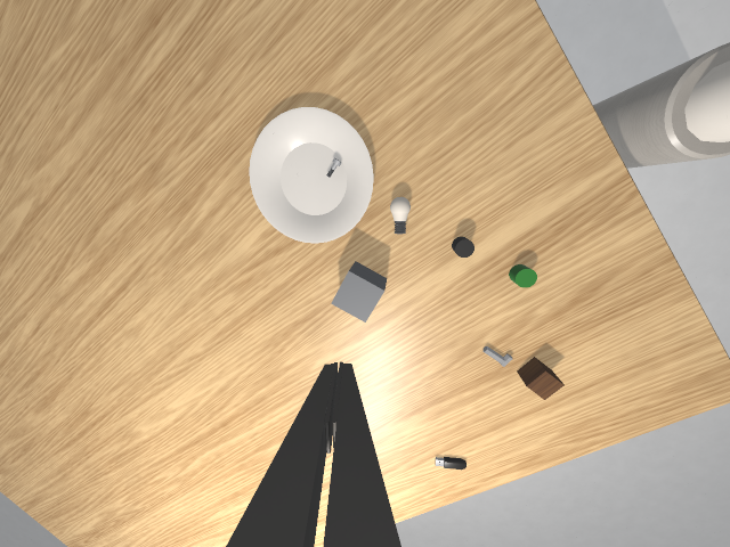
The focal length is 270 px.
what depth is the point at (457,487) at
(A) 0.412 metres
(B) 0.843 metres
(C) 1.207 metres
(D) 0.589 metres
Answer:
(A)
Depth estimate for the bulb located at (399,213), please.
(A) 0.569 metres
(B) 0.287 metres
Answer:
(B)
By how much does the camera's distance to the hex key located at (497,357) exceed its distance to the cap located at (463,246)?
(A) 0.013 metres
(B) 0.046 metres
(C) 0.025 metres
Answer:
(B)
Tell me the distance between the camera and the plate located at (303,179).
(A) 0.083 metres
(B) 0.198 metres
(C) 0.306 metres
(D) 0.128 metres
Answer:
(C)
Depth estimate for the point at (280,369), please.
(A) 0.203 metres
(B) 0.393 metres
Answer:
(B)
